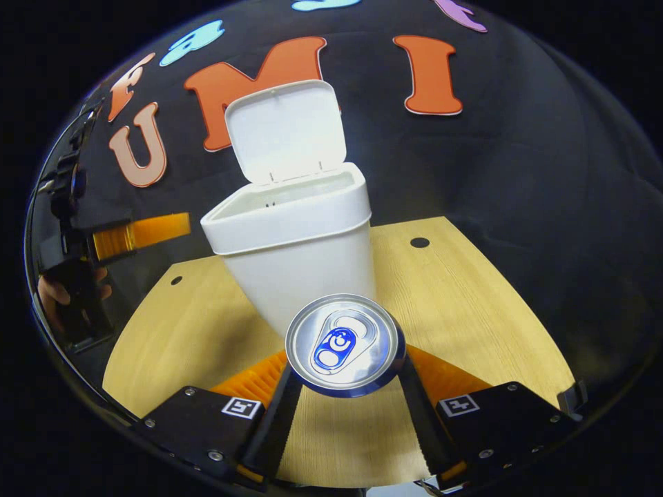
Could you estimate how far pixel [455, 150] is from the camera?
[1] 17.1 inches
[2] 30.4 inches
1
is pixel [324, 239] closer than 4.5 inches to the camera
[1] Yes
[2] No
2
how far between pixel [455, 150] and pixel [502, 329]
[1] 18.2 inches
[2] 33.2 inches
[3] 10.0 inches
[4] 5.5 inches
1
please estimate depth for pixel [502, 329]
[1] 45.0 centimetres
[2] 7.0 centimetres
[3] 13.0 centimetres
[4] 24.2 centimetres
4
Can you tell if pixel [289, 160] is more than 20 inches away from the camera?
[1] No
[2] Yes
1
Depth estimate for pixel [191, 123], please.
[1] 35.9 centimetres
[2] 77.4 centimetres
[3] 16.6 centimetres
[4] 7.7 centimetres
1
